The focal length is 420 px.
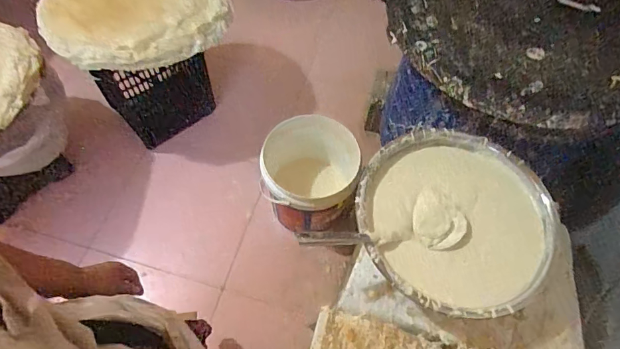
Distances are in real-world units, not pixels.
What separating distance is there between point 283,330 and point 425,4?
3.317 ft

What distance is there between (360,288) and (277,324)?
578 millimetres

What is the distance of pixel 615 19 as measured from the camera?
0.887 meters

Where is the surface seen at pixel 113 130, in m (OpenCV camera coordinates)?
(-0.741, -0.166, 1.567)

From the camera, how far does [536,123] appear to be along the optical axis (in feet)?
2.825

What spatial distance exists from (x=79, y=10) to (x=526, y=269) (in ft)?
4.641

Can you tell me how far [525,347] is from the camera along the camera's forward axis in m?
0.822

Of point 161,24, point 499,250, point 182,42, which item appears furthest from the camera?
point 161,24

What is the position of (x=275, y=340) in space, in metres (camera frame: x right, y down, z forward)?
(-0.109, 0.518, 1.297)

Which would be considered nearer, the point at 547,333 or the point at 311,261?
the point at 547,333

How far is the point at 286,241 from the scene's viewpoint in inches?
57.82

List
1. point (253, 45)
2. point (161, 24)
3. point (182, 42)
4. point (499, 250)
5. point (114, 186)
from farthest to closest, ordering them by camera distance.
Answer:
point (253, 45), point (114, 186), point (161, 24), point (182, 42), point (499, 250)

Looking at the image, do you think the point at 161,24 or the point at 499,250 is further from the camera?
the point at 161,24

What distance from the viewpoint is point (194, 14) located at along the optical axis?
1353mm

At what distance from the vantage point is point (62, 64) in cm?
143.7

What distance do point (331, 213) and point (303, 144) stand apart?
31.7cm

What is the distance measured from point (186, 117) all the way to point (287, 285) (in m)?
0.798

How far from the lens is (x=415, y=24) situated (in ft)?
2.993

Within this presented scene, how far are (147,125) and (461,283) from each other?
1340 millimetres

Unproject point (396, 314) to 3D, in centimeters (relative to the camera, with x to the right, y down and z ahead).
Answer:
(17.3, 28.0, 83.2)

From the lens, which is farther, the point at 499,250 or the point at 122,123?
the point at 122,123

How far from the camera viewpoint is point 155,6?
137.4cm

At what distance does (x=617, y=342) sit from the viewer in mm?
880
